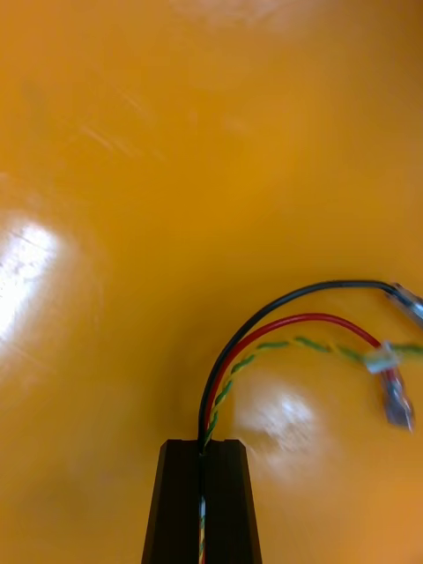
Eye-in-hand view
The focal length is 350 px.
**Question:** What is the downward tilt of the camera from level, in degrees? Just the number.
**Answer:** 70

